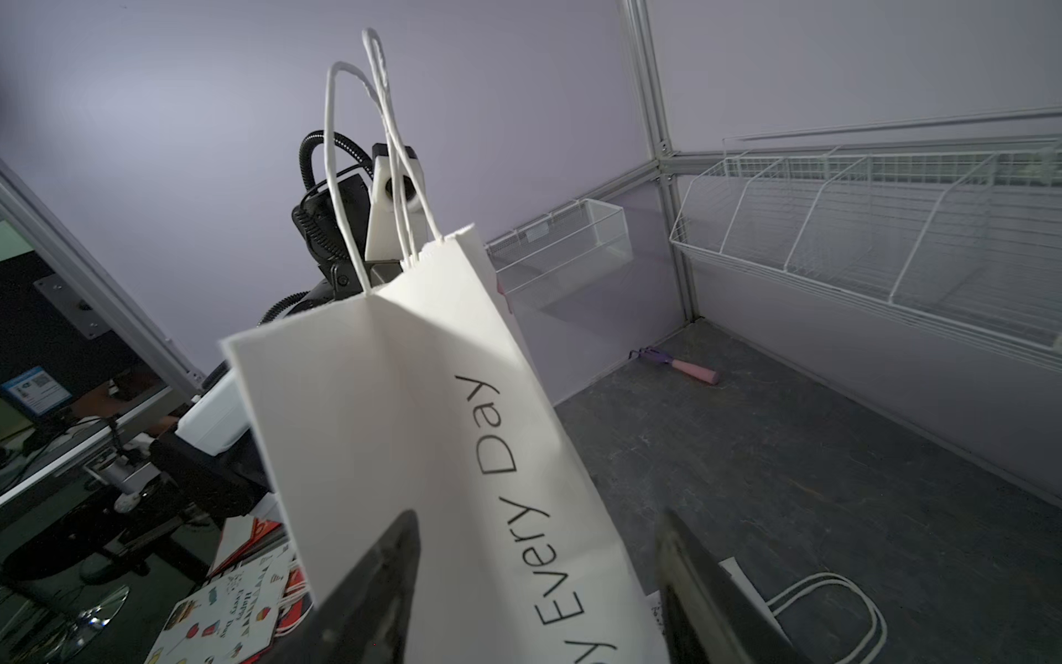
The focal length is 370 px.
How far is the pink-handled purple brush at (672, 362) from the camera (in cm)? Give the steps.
Actual size ≈ 20.0 cm
Endpoints: (635, 350), (719, 378)
Apparent size = √((719 − 635)² + (378 − 350)²) = 89 px
Distance from the camera = focal length × actual size / apparent size = 370 × 20.0 / 89 = 83.1 cm
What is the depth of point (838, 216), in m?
0.533
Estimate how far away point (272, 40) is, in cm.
57.5
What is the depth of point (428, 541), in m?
0.125
